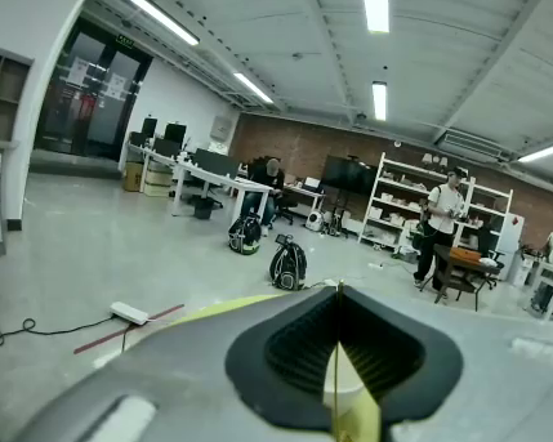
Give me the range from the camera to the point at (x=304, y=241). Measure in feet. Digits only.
10.2

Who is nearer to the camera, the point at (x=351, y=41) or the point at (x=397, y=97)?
point at (x=351, y=41)

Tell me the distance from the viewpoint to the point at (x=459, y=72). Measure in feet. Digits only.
3.8

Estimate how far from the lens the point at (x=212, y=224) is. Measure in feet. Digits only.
9.3

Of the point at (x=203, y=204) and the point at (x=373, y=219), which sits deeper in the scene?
point at (x=373, y=219)

